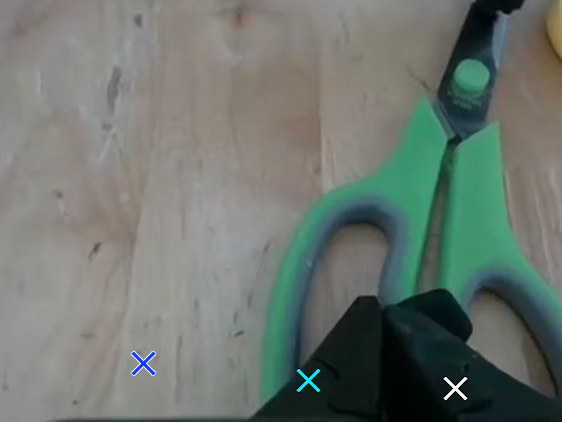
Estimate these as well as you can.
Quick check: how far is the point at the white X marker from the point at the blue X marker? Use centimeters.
4.4 centimeters
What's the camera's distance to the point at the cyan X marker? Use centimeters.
6.7 centimeters
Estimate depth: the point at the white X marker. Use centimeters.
6.2 centimeters
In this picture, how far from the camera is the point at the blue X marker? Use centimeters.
7.2 centimeters
